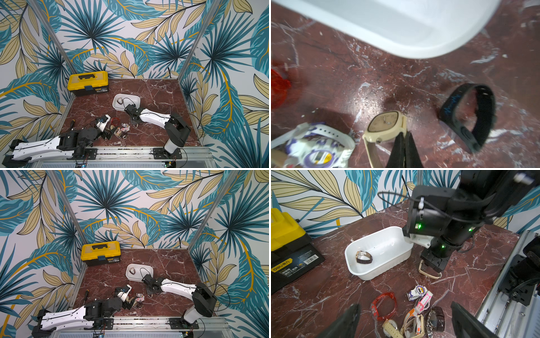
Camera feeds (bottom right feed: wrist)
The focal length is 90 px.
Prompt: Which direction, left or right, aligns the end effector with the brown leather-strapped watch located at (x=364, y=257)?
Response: Left.

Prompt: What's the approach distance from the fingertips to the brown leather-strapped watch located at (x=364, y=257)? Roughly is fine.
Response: 27 centimeters.

